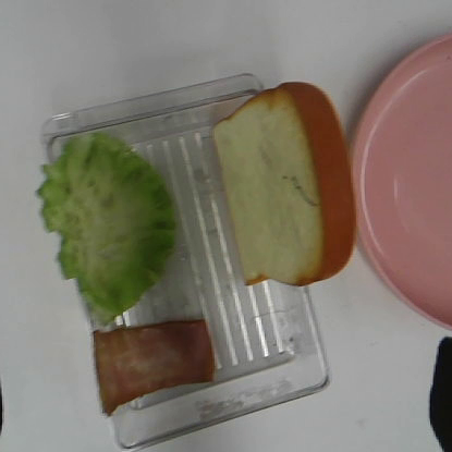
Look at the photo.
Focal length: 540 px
Q1. Ignoring left-right and up-down, how far ahead of the fingers along the gripper's pointing direction is the bacon at column 142, row 359? (in cm) Don't use digits.
A1. twenty centimetres

Q2. Left or right of the gripper: the bacon at column 142, row 359?
A2. left

Q3. How much space is there between your fingertips and the tray at column 263, row 327? (in cm) Don't use digits.
A3. twenty-six centimetres

